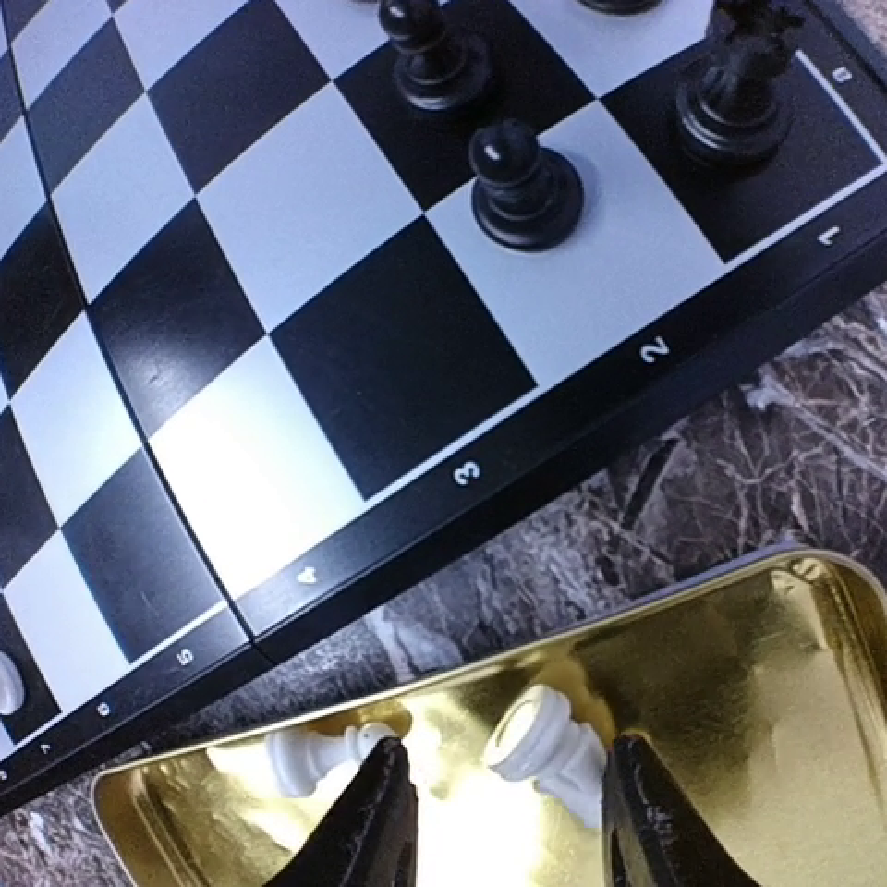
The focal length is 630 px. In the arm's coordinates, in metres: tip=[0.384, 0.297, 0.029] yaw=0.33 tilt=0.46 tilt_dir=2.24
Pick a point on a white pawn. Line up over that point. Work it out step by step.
White pawn: at (305, 756)
Where the gripper would land: (510, 766)
Error right in the picture ≈ -0.039 m
Error up in the picture ≈ -0.006 m
Picture right, in the arm's axes = (cos(yaw), sin(yaw)) = (cos(0.33), sin(0.33)) = (0.946, 0.324)
Picture up, in the arm's axes = (-sin(yaw), cos(yaw)) = (-0.324, 0.946)
Move = error right * picture right + error up * picture up = -0.039 * (0.946, 0.324) + (-0.006) * (-0.324, 0.946) = (-0.035, -0.018) m
New position = tip + move = (0.384, 0.297) + (-0.035, -0.018) = (0.349, 0.279) m
Length of the move = sqrt((-0.035)^2 + (-0.018)^2) = 0.039 m
Lined up before the move (within 0.02 m)? 0.039 >= 0.02, so no
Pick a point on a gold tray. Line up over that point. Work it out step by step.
Gold tray: at (760, 673)
Where the gripper would land: (510, 766)
Error right in the picture ≈ 0.041 m
Error up in the picture ≈ 0.012 m
Picture right, in the arm's axes = (cos(yaw), sin(yaw)) = (cos(0.33), sin(0.33)) = (0.946, 0.324)
Picture up, in the arm's axes = (-sin(yaw), cos(yaw)) = (-0.324, 0.946)
Move = error right * picture right + error up * picture up = 0.041 * (0.946, 0.324) + 0.012 * (-0.324, 0.946) = (0.035, 0.025) m
New position = tip + move = (0.384, 0.297) + (0.035, 0.025) = (0.419, 0.322) m
Length of the move = sqrt(0.035^2 + 0.025^2) = 0.043 m
Lined up before the move (within 0.02 m)? 0.043 >= 0.02, so no
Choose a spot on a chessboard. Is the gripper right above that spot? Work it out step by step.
Chessboard: at (313, 281)
Where the gripper would land: (510, 766)
Error right in the picture ≈ -0.030 m
Error up in the picture ≈ 0.078 m
Picture right, in the arm's axes = (cos(yaw), sin(yaw)) = (cos(0.33), sin(0.33)) = (0.946, 0.324)
Picture up, in the arm's axes = (-sin(yaw), cos(yaw)) = (-0.324, 0.946)
Move = error right * picture right + error up * picture up = -0.030 * (0.946, 0.324) + 0.078 * (-0.324, 0.946) = (-0.054, 0.064) m
New position = tip + move = (0.384, 0.297) + (-0.054, 0.064) = (0.330, 0.361) m
Length of the move = sqrt((-0.054)^2 + 0.064^2) = 0.084 m
Lined up (within 0.02 m)? 0.084 >= 0.02, so no
